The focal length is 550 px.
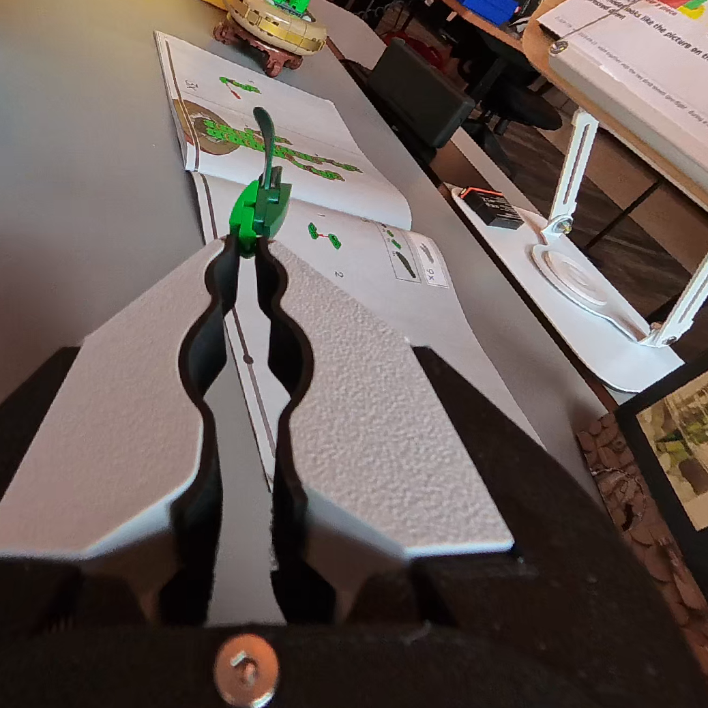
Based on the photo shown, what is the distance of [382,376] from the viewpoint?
3.65 inches

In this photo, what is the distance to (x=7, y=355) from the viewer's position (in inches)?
6.50

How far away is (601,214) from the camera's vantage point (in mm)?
4250

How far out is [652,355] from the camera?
0.496 meters

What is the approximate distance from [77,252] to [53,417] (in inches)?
6.26

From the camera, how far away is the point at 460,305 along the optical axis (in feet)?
1.207

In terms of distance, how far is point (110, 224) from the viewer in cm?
23.2

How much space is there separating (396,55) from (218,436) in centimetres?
53.1

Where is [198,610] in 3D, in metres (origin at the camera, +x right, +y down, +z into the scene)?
(-0.045, 0.070, 0.157)

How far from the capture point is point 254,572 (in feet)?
0.574

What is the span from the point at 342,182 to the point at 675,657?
13.59 inches

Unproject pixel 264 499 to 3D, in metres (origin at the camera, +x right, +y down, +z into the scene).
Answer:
(-0.032, 0.048, 0.193)

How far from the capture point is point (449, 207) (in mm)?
490

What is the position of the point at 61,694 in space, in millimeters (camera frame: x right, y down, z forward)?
(-26, 30, 49)

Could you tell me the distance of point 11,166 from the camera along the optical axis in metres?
0.217
